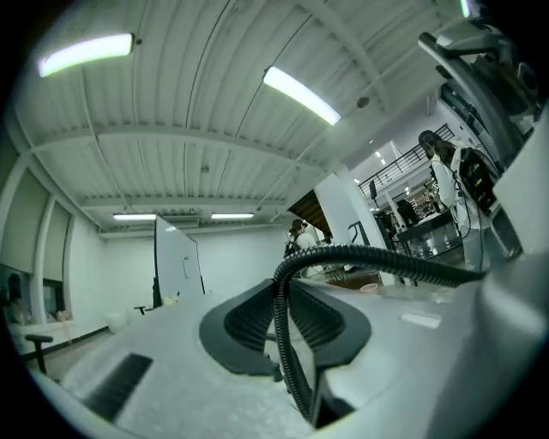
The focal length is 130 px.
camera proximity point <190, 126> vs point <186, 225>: Point <190, 126>.
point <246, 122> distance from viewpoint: 1.55m.
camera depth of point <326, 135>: 2.08m.
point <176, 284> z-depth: 0.99m.
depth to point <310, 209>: 4.26m.
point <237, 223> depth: 4.42m.
